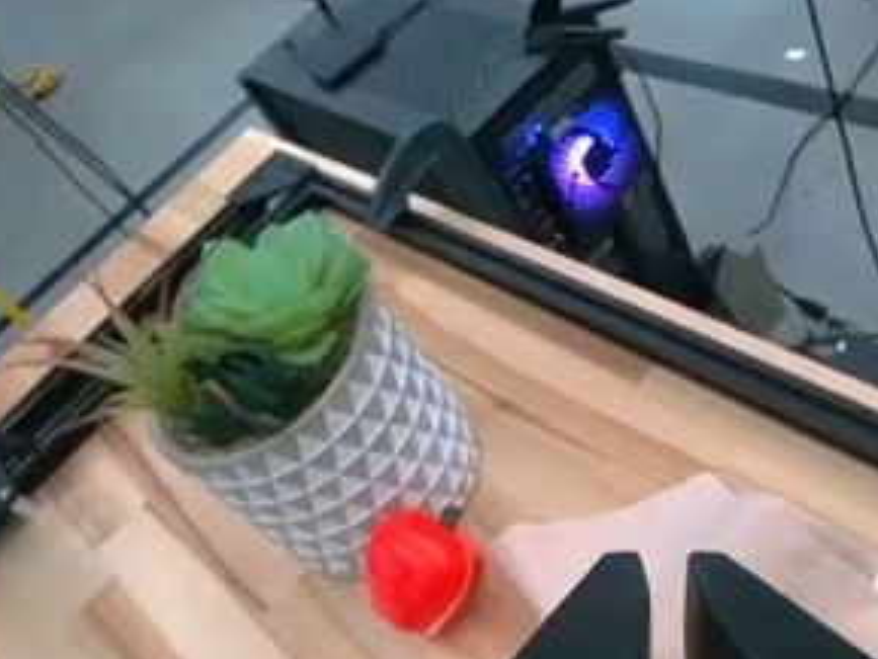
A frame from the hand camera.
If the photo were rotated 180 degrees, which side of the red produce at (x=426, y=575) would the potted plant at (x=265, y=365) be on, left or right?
right
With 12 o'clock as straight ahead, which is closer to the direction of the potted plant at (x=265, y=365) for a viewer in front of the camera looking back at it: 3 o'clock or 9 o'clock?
3 o'clock
